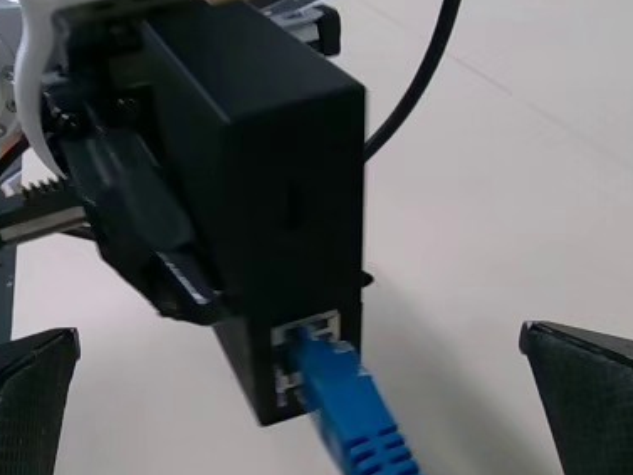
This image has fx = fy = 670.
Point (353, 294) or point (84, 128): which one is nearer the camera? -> Point (353, 294), it seems.
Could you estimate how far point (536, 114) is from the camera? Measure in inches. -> That's 17.3 in.
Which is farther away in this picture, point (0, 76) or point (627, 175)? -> Point (627, 175) lies farther out.
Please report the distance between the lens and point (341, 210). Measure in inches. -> About 4.1 in from the camera.
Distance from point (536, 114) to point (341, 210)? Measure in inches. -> That's roughly 14.4 in.
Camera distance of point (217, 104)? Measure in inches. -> The camera is 3.7 in from point (217, 104).
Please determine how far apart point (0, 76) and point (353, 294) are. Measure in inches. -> About 6.3 in apart.
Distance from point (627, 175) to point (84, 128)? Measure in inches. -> The distance is about 12.4 in.
